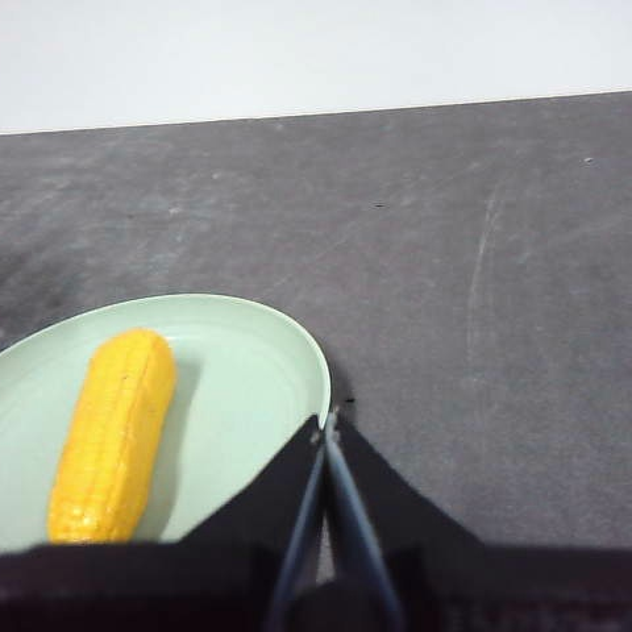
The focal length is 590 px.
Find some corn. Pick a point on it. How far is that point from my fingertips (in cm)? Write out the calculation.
Where the fingertips would meet: pixel (326, 428), depth ≈ 13.4 cm
Corn: pixel (100, 490), depth ≈ 23.1 cm
Ahead = object depth - fingertip depth = 23.1 - 13.4 = 9.7 cm
Right of the fingertips ≈ -8.8 cm
Down from the fingertips ≈ 4.3 cm
Total distance = √(ahead² + right² + down²) = √(9.7² + (-8.8)² + 4.3²) = 13.8 cm
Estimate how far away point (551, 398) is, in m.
0.30
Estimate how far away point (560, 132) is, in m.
0.61
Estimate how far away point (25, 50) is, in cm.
77.1
